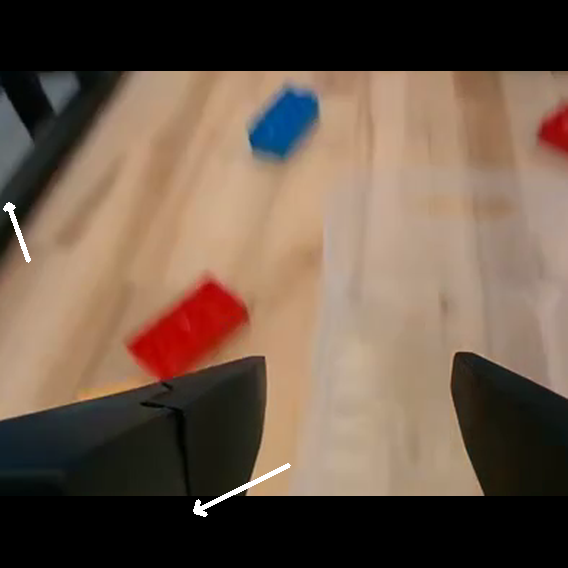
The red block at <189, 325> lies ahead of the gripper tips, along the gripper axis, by 14.5 cm.
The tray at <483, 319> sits 27.9 cm from the camera.
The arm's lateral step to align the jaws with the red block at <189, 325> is 8.2 cm to the left.
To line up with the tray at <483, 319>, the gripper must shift right.
